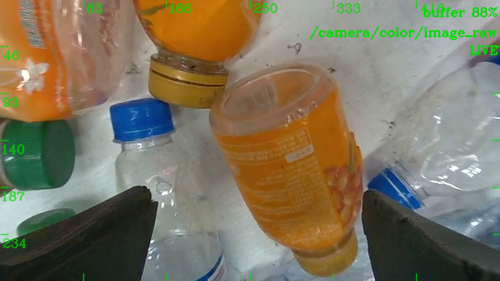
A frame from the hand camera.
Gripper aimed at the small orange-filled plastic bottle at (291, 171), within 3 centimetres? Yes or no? Yes
